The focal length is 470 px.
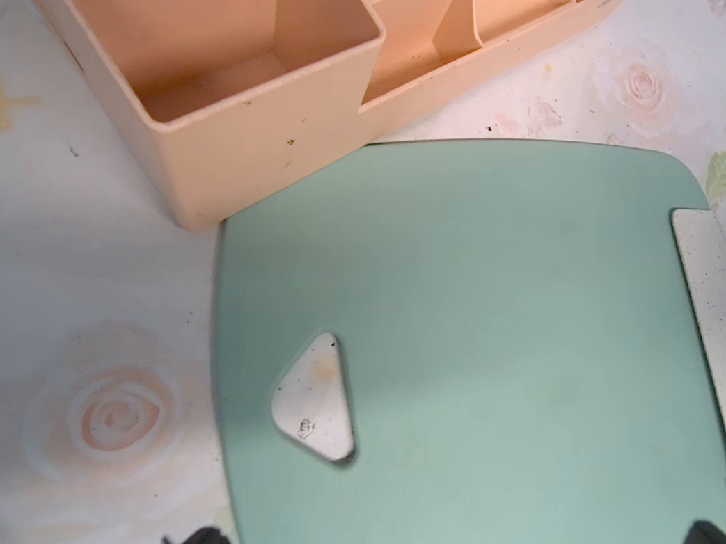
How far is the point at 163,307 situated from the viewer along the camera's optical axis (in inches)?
8.95

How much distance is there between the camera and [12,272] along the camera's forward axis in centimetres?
22.0

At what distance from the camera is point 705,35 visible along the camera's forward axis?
1.162 feet

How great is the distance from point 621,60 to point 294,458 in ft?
1.102

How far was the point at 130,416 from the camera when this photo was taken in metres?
0.217

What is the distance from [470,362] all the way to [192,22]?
0.195 metres

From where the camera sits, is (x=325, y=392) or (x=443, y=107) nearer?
(x=325, y=392)

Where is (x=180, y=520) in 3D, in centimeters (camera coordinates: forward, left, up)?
(21.2, 7.1, -9.5)

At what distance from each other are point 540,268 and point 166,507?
213mm

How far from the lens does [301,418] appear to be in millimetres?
227

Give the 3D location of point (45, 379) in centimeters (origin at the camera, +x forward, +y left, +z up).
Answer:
(21.4, 12.1, -3.9)

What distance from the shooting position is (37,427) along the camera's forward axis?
0.691ft

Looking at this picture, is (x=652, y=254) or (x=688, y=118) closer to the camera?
(x=652, y=254)

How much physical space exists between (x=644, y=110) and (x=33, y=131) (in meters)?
0.363

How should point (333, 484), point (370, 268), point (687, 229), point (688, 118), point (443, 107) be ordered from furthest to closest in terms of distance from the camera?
point (688, 118) → point (687, 229) → point (443, 107) → point (370, 268) → point (333, 484)

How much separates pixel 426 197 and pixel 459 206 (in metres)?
0.020

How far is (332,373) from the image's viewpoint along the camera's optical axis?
234 mm

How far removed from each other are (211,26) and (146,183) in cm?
7.2

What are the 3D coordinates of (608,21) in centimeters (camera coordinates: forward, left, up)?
(32.7, -18.9, 18.1)

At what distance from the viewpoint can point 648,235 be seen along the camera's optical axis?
0.292 meters

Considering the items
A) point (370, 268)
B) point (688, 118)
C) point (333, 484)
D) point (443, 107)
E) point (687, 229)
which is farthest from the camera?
point (688, 118)

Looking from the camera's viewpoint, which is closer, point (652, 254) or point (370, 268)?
point (370, 268)

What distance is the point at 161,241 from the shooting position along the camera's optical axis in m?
0.233
